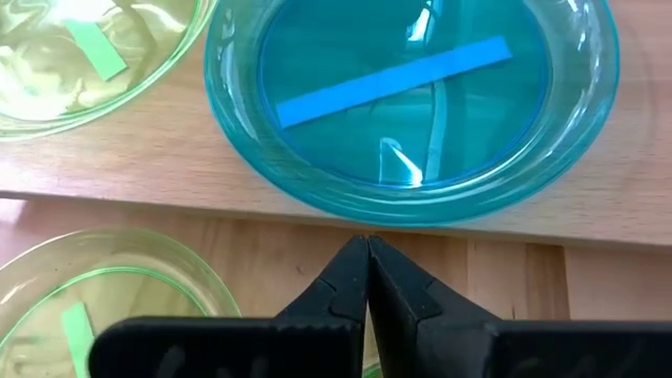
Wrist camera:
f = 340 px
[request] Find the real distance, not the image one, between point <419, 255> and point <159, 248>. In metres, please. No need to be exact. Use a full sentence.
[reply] Point <419, 255> and point <159, 248> are 0.13 m apart.
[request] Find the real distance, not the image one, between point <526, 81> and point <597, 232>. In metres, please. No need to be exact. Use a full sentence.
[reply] Point <526, 81> and point <597, 232> are 0.06 m apart.
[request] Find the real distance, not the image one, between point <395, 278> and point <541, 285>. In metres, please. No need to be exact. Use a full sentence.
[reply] Point <395, 278> and point <541, 285> are 0.11 m apart.
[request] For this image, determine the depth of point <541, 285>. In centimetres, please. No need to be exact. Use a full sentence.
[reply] Point <541, 285> lies at roughly 15 cm from the camera.
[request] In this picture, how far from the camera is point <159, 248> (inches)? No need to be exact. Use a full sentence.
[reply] The distance from the camera to point <159, 248> is 7 in.
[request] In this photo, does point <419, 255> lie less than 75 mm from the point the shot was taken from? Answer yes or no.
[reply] No
